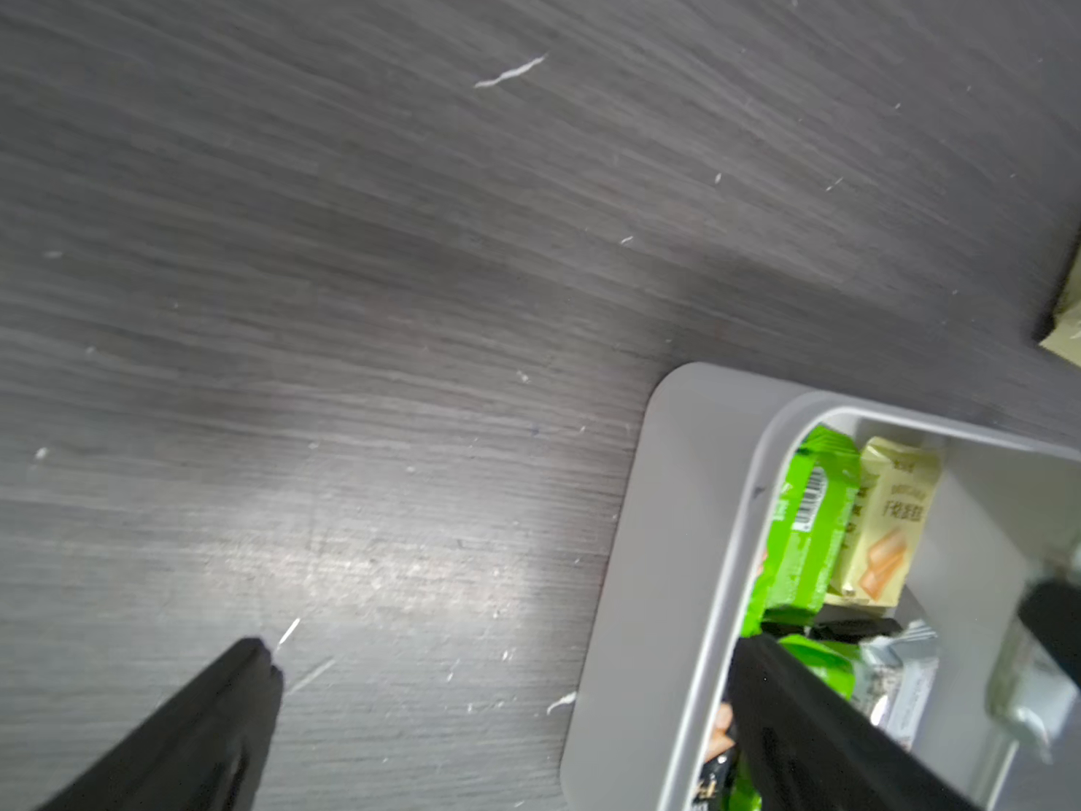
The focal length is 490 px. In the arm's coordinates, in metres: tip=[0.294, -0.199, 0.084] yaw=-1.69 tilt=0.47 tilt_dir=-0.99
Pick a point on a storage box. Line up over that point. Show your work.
Storage box: at (1023, 492)
Going straight down, the gripper lands at: (409, 523)
Offset right in the image ≈ 0.255 m
Offset up in the image ≈ -0.010 m, after correcting for the viewing angle (in raw pixels, the point is above the landing spot)
Image right, in the arm's axes = (cos(yaw), sin(yaw)) = (cos(-1.69), sin(-1.69)) = (-0.119, -0.993)
Image up, in the arm's axes = (-sin(yaw), cos(yaw)) = (0.993, -0.119)
Move = offset right · image right + offset up · image up = 0.255 · (-0.119, -0.993) + (-0.010) · (0.993, -0.119) = (-0.040, -0.252) m
Goal = tip + move = (0.294, -0.199) + (-0.040, -0.252) = (0.254, -0.451) m
Distance to move = √((-0.040)² + (-0.252)²) = 0.255 m
Lined up to begin with (within 0.02 m)? 0.255 ≥ 0.02, so no
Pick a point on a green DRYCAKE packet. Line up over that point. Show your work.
Green DRYCAKE packet: at (737, 802)
Going straight down, the gripper lands at: (409, 523)
Offset right in the image ≈ 0.123 m
Offset up in the image ≈ -0.120 m
Image right, in the arm's axes = (cos(yaw), sin(yaw)) = (cos(-1.69), sin(-1.69)) = (-0.119, -0.993)
Image up, in the arm's axes = (-sin(yaw), cos(yaw)) = (0.993, -0.119)
Move = offset right · image right + offset up · image up = 0.123 · (-0.119, -0.993) + (-0.120) · (0.993, -0.119) = (-0.134, -0.108) m
Goal = tip + move = (0.294, -0.199) + (-0.134, -0.108) = (0.160, -0.307) m
Distance to move = √((-0.134)² + (-0.108)²) = 0.172 m
Lined up to begin with (within 0.02 m)? 0.172 ≥ 0.02, so no
